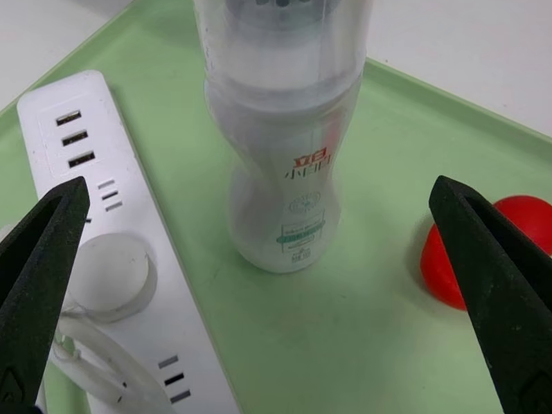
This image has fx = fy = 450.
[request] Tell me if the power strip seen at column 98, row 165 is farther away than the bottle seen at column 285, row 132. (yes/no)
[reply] Yes.
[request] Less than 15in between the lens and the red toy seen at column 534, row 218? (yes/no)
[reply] Yes.
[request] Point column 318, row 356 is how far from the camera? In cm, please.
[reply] It's 18.8cm away.
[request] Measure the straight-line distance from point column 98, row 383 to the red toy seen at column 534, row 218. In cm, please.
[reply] Roughly 16.6cm.
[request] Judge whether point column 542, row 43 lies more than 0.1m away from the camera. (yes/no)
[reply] Yes.
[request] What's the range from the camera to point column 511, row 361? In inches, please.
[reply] It's 3.4in away.
